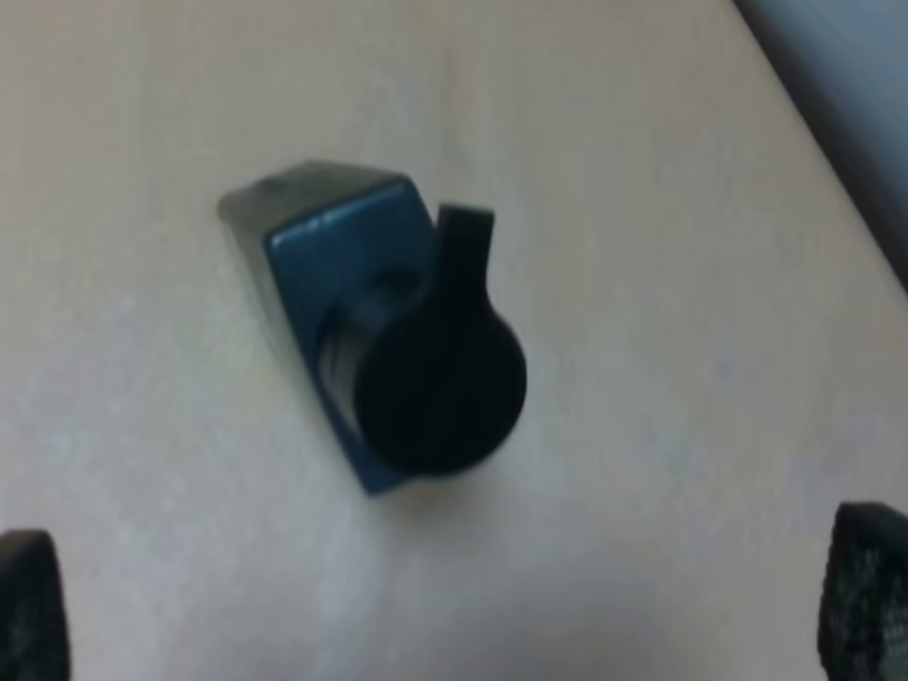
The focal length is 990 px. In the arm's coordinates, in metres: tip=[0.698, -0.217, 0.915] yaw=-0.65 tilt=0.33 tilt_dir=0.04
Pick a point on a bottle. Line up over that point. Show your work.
Bottle: pixel (335, 245)
Going straight down, the gripper lands at: (368, 460)
Offset right in the image ≈ 0.000 m
Offset up in the image ≈ 0.034 m
Image right, in the arm's axes = (cos(yaw), sin(yaw)) = (cos(-0.65), sin(-0.65)) = (0.796, -0.605)
Image up, in the arm's axes = (-sin(yaw), cos(yaw)) = (0.605, 0.796)
Move = offset right × image right + offset up × image up = 0.000 × (0.796, -0.605) + 0.034 × (0.605, 0.796) = (0.021, 0.027) m
New position = tip + move = (0.698, -0.217) + (0.021, 0.027) = (0.719, -0.190) m
Distance to move = √(0.021² + 0.027²) = 0.034 m
Lined up before moving (within 0.02 m)? 0.034 ≥ 0.02, so no
